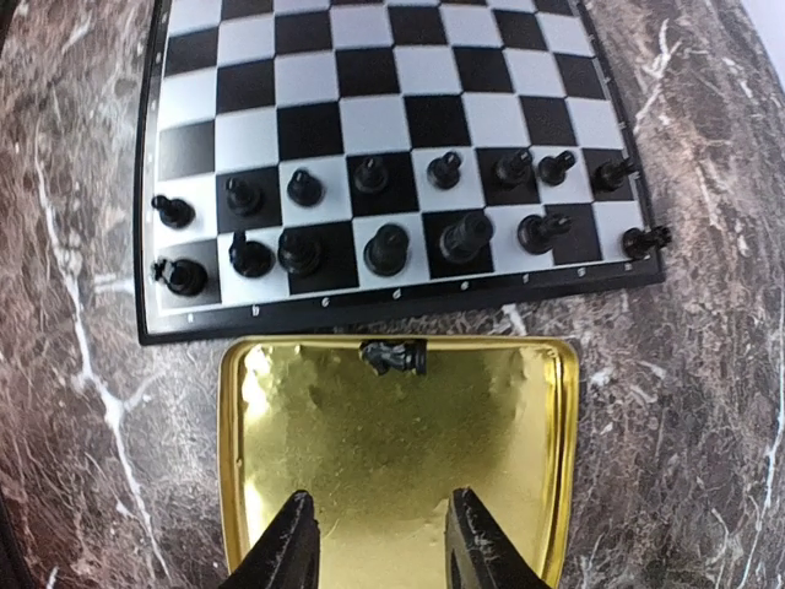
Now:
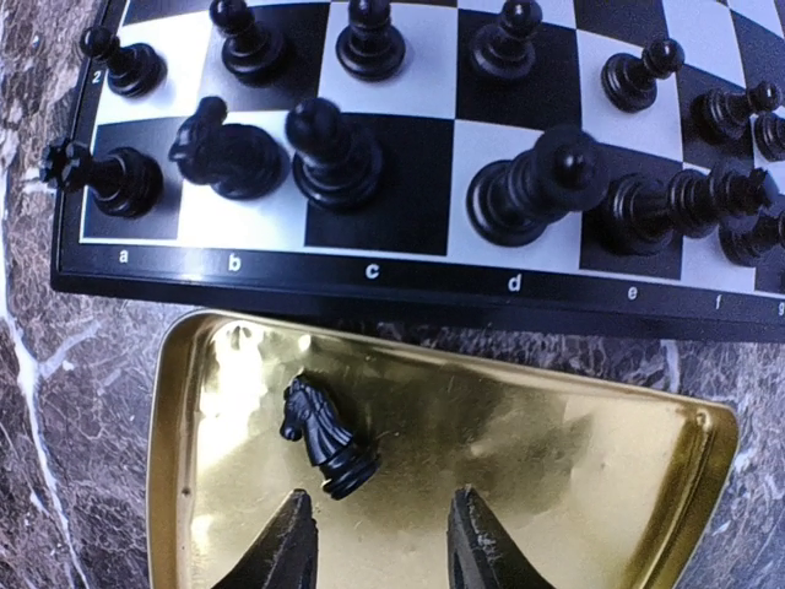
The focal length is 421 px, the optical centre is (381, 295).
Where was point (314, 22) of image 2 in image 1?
[272, 178]
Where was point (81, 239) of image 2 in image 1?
[161, 312]
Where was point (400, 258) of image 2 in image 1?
[337, 293]
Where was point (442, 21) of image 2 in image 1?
[338, 166]
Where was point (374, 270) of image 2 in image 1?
[326, 301]
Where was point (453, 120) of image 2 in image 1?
[351, 219]
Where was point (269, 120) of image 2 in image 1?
[259, 235]
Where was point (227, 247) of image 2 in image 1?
[250, 303]
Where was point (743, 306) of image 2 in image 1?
[547, 277]
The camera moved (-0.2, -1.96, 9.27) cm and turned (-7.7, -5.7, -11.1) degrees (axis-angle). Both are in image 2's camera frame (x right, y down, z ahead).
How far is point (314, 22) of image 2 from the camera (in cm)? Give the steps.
Same point in image 1: (272, 178)
Lens distortion: too large to triangulate
Estimated depth ≈ 8.8 cm
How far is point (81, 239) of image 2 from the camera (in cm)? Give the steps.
Same point in image 1: (161, 312)
Lens distortion: too large to triangulate
Estimated depth ≈ 9.3 cm
